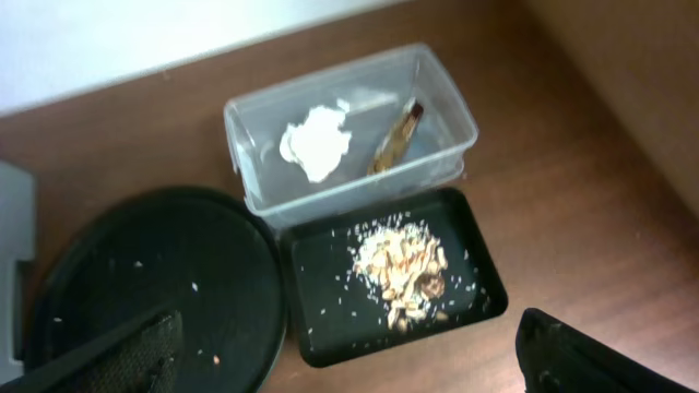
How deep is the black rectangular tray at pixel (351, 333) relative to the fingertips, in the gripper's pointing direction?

282 mm

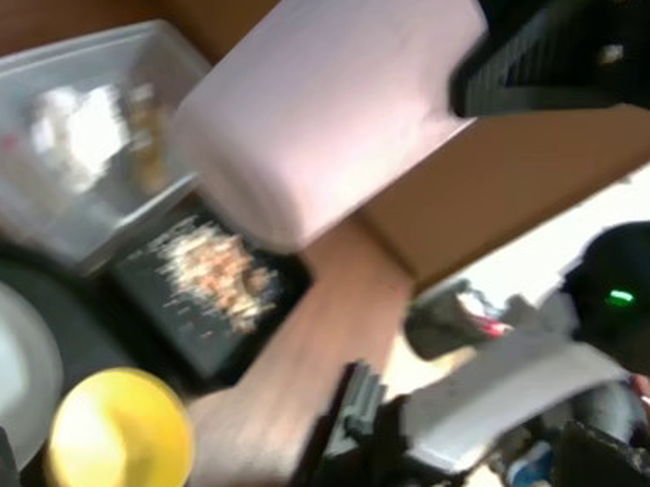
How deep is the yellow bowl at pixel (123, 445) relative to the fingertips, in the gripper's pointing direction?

294 mm

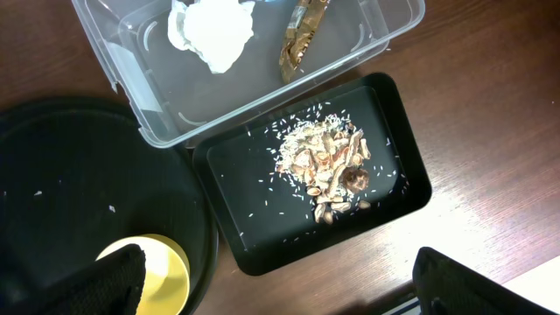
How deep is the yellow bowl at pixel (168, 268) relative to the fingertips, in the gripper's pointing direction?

217 mm

